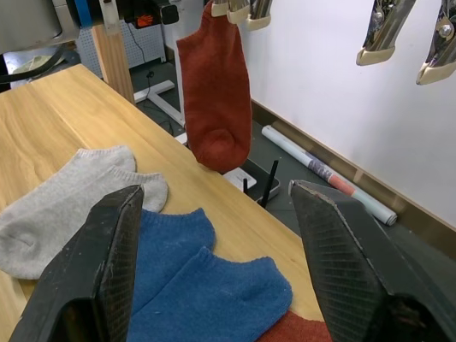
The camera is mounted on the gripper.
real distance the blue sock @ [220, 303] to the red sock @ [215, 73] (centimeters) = 21.7
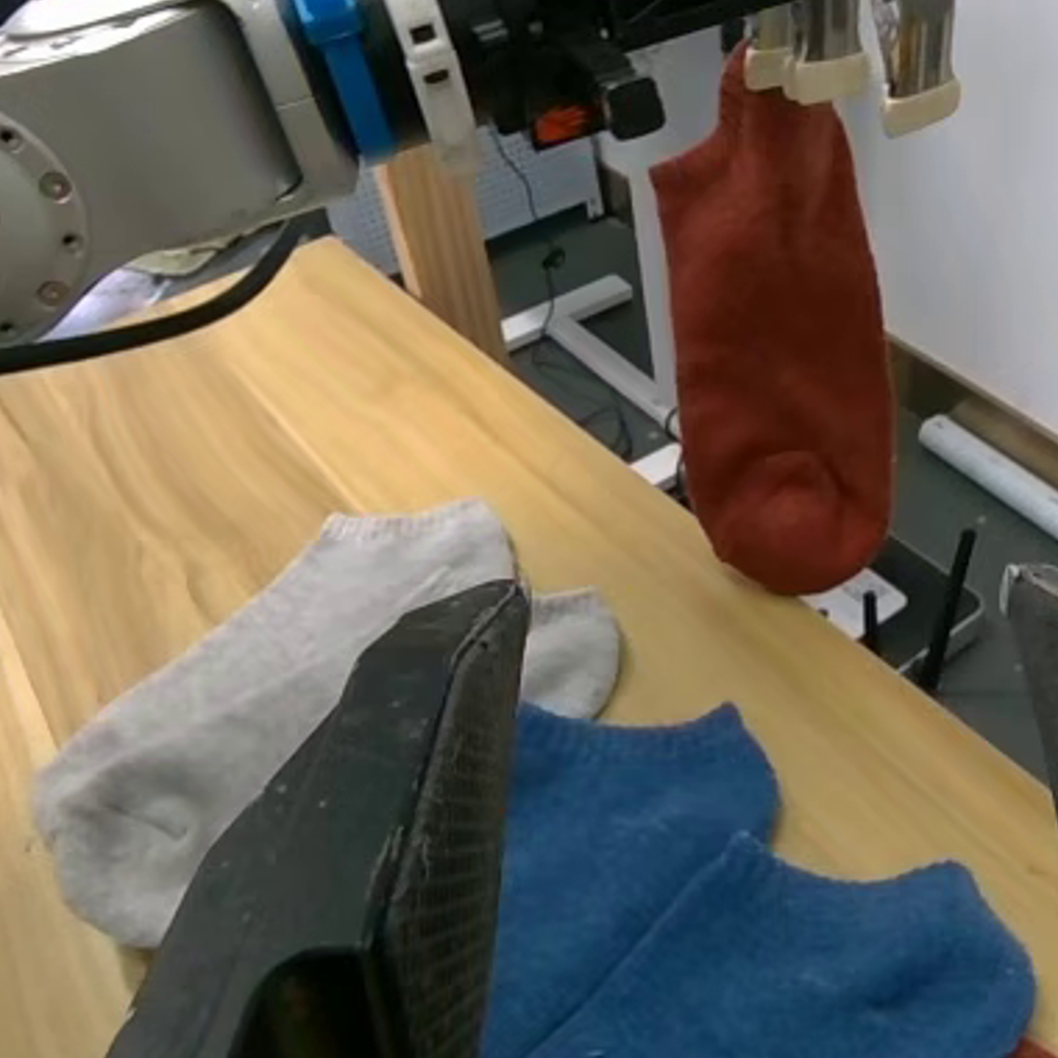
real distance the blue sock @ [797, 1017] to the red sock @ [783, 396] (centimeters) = 19.2
